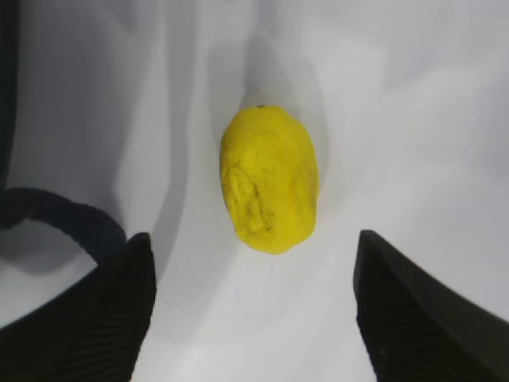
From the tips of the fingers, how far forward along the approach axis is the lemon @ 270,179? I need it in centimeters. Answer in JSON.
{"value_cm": 5.8}

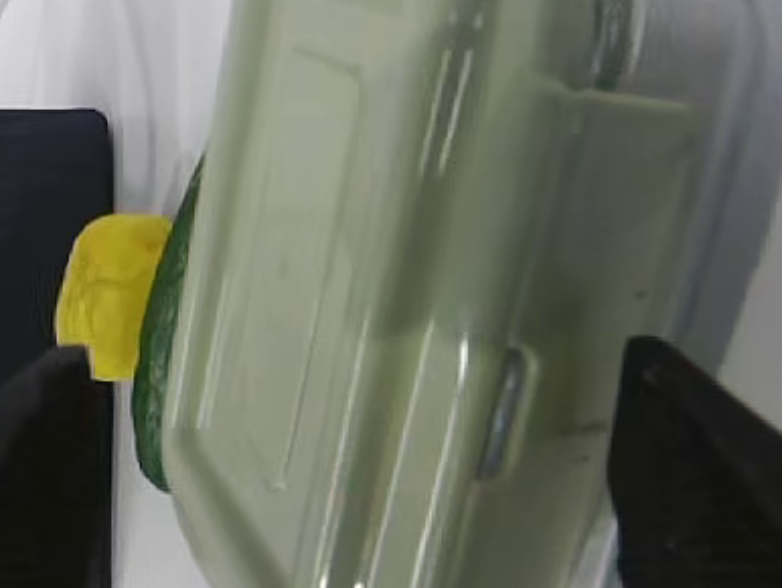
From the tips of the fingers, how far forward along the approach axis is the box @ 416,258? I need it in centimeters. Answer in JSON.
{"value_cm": 1.7}

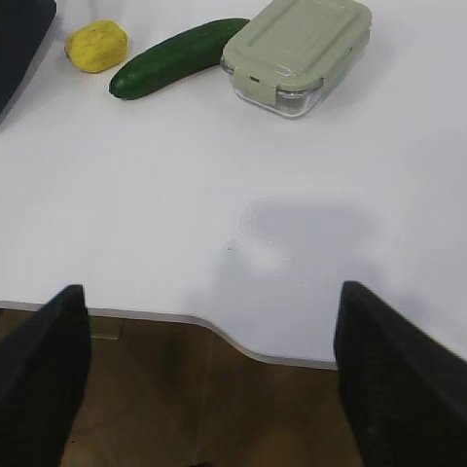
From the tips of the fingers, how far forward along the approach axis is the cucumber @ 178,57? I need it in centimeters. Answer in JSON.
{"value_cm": 41.3}

